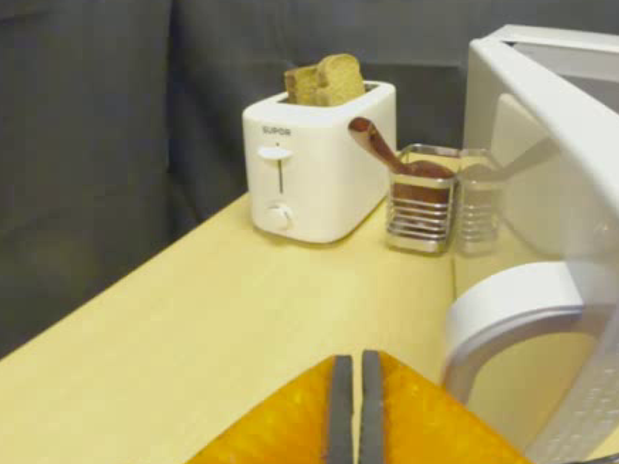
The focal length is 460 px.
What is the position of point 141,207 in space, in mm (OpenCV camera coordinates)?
(-353, -47, 904)

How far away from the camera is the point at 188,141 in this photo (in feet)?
3.314

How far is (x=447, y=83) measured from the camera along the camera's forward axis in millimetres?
777

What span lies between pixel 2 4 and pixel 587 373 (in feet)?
2.636

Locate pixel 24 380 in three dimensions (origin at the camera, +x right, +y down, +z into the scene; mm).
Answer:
(-254, 162, 328)

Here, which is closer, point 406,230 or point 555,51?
point 555,51

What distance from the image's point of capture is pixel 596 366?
0.107 m

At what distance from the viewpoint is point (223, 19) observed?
826 mm

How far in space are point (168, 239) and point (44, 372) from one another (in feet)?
2.205

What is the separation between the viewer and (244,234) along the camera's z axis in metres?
0.582

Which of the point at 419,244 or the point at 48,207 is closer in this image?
the point at 419,244

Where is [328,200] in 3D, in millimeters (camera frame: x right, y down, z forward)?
(22, -40, 514)

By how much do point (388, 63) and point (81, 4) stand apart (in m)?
0.590

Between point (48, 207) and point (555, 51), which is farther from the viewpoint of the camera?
point (48, 207)

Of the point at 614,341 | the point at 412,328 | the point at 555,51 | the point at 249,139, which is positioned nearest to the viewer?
the point at 614,341

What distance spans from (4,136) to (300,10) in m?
0.604

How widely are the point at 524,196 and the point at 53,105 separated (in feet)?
2.427

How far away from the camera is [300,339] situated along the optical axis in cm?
40.6

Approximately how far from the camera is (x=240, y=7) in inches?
31.65

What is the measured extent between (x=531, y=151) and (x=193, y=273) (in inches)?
15.99

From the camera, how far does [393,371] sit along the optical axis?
5.46 inches

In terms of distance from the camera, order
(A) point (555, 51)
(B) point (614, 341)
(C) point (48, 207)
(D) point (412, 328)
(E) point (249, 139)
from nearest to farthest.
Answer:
(B) point (614, 341)
(A) point (555, 51)
(D) point (412, 328)
(E) point (249, 139)
(C) point (48, 207)

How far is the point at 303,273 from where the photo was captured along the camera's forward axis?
502 millimetres
